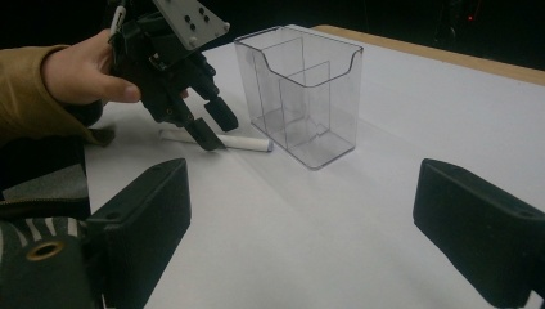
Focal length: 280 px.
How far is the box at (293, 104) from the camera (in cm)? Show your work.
Actual size: about 12.5 cm
Edge pixels: (290, 152), (300, 31)
Size in the image = sqrt((300 - 290)^2 + (152 - 31)^2) = 121 px
Distance from the camera = focal length * actual size / size in the image = 280 * 12.5 / 121 = 28.9 cm
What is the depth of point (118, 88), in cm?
24.6
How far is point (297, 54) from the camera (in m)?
0.294
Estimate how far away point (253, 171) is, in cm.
27.7
